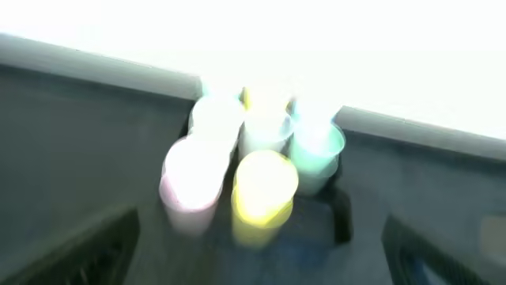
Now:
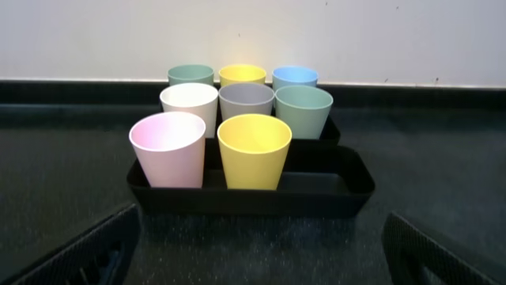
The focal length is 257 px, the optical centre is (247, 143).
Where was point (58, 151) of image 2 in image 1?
[91, 159]
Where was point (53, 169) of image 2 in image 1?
[86, 179]
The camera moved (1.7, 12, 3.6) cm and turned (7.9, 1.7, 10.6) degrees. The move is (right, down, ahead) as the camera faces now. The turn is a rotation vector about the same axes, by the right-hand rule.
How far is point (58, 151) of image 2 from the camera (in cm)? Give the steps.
Match in image 1: (91, 159)
Lens distortion: small
With the camera's turn undone = (91, 159) rotated by (-7.9, -1.7, -10.6) degrees = (85, 226)
Disparity in y = 226 - 151 = 75 px
Pixels from centre = 226 - 143 = 83 px
Depth = (focal length · move down - pixels from centre · move ahead) / disparity = (257 · 12 - 83 · 3.6) / 75 = (3084 - 298.8) / 75 = 2785.2 / 75 = 37.1 cm
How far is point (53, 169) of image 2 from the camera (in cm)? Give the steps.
Match in image 1: (86, 179)
Lens distortion: small
With the camera's turn undone = (86, 179) rotated by (-7.9, -1.7, -10.6) degrees = (82, 249)
Disparity in y = 249 - 169 = 80 px
Pixels from centre = 249 - 143 = 106 px
Depth = (focal length · move down - pixels from centre · move ahead) / disparity = (257 · 12 - 106 · 3.6) / 80 = (3084 - 381.6) / 80 = 2702.4 / 80 = 33.8 cm
